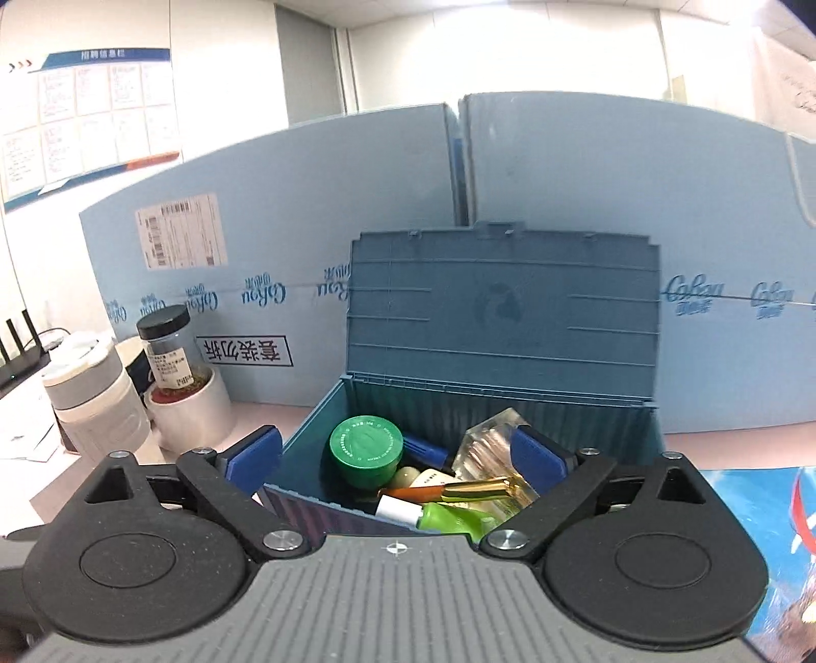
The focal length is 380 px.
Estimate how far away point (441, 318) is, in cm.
23.7
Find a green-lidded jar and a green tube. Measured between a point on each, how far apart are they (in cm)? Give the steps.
Green-lidded jar: pixel (364, 451), depth ≈ 23.4 cm
Green tube: pixel (438, 516), depth ≈ 15.8 cm
Offset in the image plane ≈ 3.9 cm
Depth offset = 23.4 − 15.8 = 7.6 cm
Distance = √(offset in the image plane² + depth offset²) = √(3.9² + 7.6²) = 8.5 cm
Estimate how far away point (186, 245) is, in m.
0.340
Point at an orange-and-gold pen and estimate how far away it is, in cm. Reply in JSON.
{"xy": [459, 491], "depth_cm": 18.3}
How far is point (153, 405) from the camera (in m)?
0.322
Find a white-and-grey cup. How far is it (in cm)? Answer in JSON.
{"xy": [97, 408], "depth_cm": 22.7}
